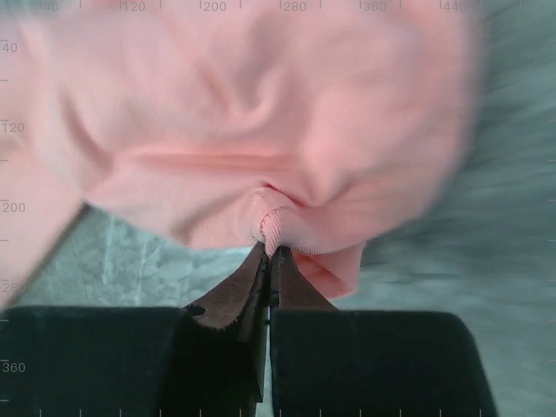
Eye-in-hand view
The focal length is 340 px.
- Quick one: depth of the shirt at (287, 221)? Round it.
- Approximately 15 centimetres.
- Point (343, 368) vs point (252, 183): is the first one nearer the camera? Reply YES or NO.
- YES
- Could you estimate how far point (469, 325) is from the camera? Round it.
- 17 centimetres or so.
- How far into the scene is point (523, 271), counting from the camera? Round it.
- Roughly 16 centimetres from the viewpoint.
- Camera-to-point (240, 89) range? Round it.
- That's 16 centimetres.
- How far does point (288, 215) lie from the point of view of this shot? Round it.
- 15 centimetres, roughly.
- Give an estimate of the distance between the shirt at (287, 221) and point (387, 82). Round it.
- Roughly 8 centimetres in a straight line.
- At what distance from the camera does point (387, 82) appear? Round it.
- Estimated at 15 centimetres.
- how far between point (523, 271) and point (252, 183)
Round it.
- Estimated: 14 centimetres.
